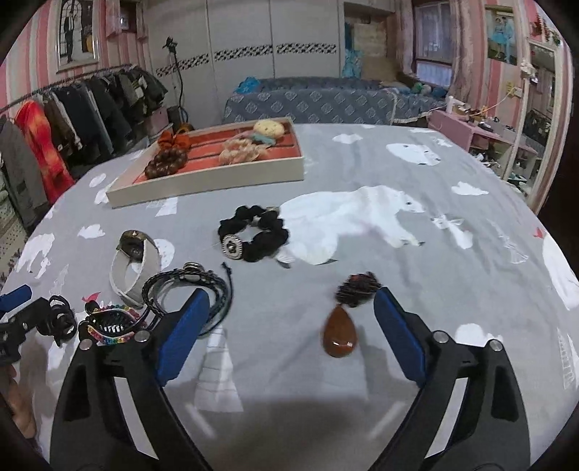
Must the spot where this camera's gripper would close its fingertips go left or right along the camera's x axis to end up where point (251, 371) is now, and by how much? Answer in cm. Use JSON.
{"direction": "left", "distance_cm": 2.7}

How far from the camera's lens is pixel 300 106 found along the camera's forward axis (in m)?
1.431

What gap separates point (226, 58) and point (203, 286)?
368.1 centimetres

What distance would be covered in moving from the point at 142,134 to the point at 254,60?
1966mm

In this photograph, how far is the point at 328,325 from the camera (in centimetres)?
14.8

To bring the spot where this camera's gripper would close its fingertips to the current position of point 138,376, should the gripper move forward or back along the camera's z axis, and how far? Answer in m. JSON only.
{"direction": "back", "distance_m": 0.083}

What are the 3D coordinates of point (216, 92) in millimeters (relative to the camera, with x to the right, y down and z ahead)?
(-1151, -2179, 2907)

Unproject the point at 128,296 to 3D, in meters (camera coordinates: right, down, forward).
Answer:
(-0.142, 0.058, 0.154)

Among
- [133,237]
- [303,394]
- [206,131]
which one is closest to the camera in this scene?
[303,394]

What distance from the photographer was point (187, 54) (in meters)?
2.384

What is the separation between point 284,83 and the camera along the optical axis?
268.5cm

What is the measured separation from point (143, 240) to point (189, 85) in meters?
3.733

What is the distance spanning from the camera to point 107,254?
21.9 centimetres

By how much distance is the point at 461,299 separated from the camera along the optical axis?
14.6cm

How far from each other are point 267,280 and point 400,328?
4.99 inches

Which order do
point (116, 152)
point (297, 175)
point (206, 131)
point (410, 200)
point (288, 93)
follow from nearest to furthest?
point (410, 200)
point (297, 175)
point (206, 131)
point (288, 93)
point (116, 152)

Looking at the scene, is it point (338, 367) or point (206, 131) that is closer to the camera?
point (338, 367)

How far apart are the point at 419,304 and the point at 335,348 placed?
0.260 feet

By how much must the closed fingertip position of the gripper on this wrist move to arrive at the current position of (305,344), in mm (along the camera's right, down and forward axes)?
(10, 43, 12)

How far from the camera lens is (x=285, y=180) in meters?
0.306

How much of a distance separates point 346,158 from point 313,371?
1.049ft

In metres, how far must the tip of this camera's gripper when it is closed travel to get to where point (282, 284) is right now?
0.055

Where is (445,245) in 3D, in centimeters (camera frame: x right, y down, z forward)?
(16.5, 1.5, 19.4)

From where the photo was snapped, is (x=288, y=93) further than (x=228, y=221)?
Yes

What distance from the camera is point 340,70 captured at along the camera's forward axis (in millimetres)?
2835

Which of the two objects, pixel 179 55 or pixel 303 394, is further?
pixel 179 55

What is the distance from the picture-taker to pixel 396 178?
0.968 ft
